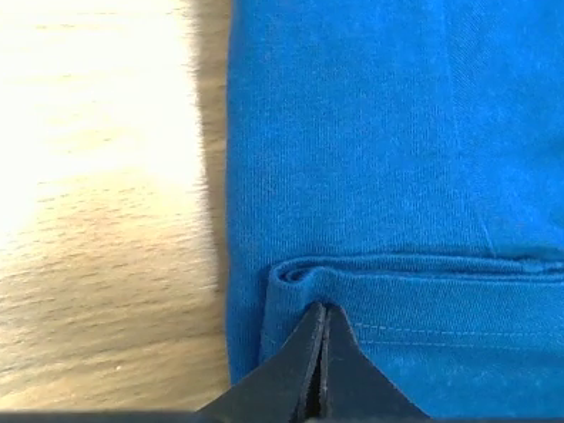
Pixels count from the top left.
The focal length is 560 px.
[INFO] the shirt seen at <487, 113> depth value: 0.155 metres.
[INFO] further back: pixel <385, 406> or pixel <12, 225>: Pixel <12, 225>.
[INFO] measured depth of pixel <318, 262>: 0.145 metres.
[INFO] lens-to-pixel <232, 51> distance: 0.136 metres.
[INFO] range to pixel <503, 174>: 0.158 metres.
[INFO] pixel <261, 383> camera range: 0.090 metres.
